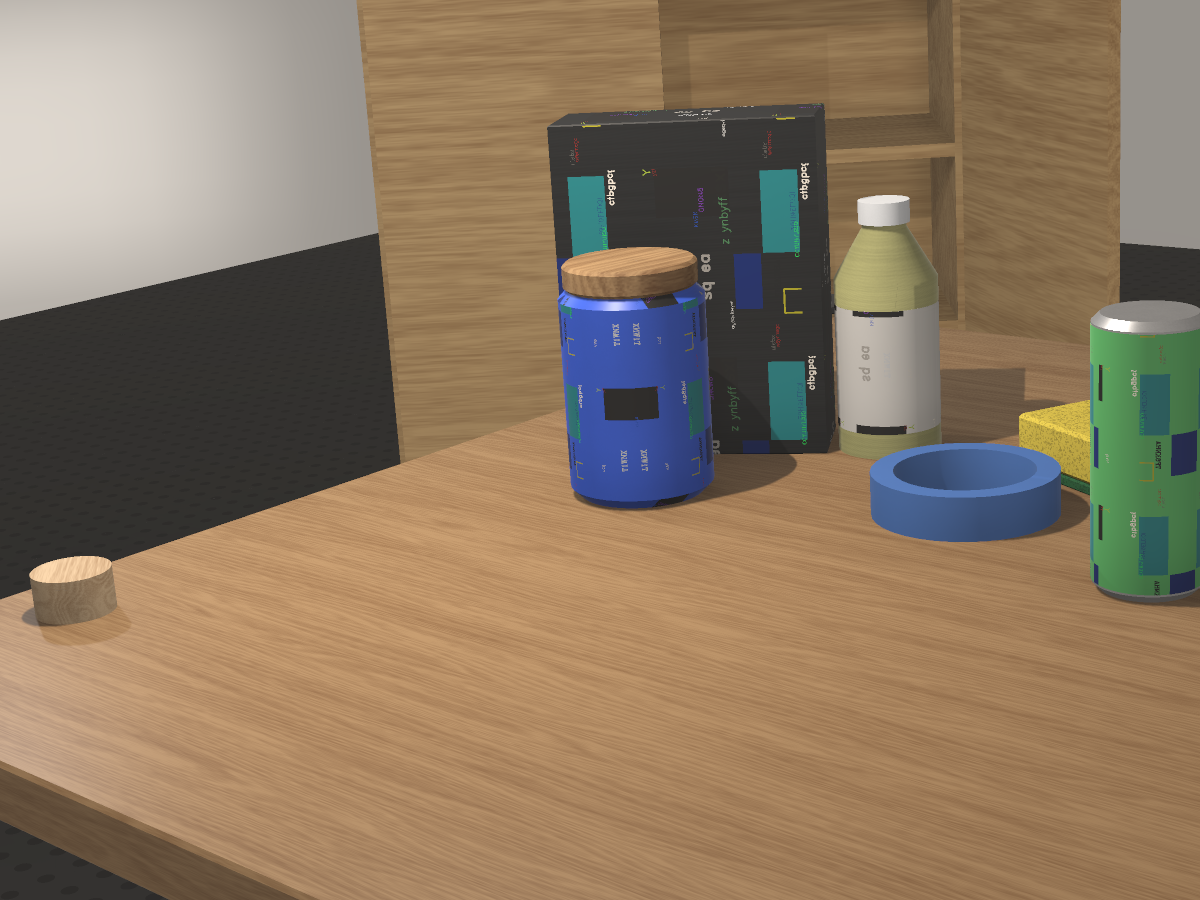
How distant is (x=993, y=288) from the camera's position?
231.0 centimetres

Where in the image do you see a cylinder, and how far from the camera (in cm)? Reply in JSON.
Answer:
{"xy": [73, 590], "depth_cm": 103.1}

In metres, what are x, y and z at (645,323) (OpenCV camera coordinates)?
(0.025, -0.068, 1.123)

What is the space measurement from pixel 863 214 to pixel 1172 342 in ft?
0.992

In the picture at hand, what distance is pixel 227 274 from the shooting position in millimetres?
6437

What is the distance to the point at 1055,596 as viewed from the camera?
0.983m

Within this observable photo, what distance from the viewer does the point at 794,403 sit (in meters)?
1.231

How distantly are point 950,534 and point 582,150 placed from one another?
1.066ft

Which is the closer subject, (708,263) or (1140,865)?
(1140,865)

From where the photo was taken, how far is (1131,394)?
939 mm

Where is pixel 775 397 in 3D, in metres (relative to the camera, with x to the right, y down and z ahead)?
(0.104, -0.031, 1.232)

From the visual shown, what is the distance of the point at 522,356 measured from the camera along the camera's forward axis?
2.417 metres

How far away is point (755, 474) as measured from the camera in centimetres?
120.5

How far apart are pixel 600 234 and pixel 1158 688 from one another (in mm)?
482

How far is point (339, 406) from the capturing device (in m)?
4.752

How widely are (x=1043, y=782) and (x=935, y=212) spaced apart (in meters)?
1.861

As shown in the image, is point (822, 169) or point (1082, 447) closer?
point (1082, 447)

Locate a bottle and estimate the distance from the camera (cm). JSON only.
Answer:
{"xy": [886, 336], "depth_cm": 119.6}
